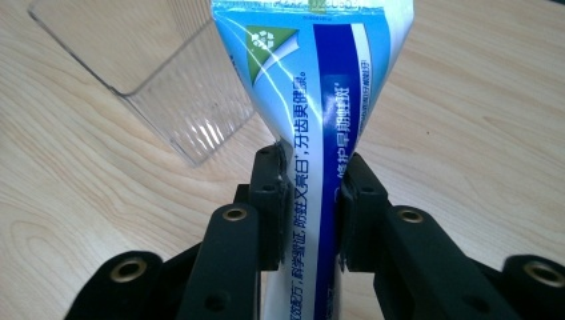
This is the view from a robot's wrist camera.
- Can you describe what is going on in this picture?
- A black two-fingered gripper is squeezing a blue and white tube with Chinese writing on it. Behind it, a clear ribbed plastic container sits on a light wood-grain surface.
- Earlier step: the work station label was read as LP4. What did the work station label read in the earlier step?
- The work station label read LP4.
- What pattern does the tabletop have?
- Light wood grain
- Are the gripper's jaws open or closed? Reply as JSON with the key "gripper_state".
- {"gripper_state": "closed"}
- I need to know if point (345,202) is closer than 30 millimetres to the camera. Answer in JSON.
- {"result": false}
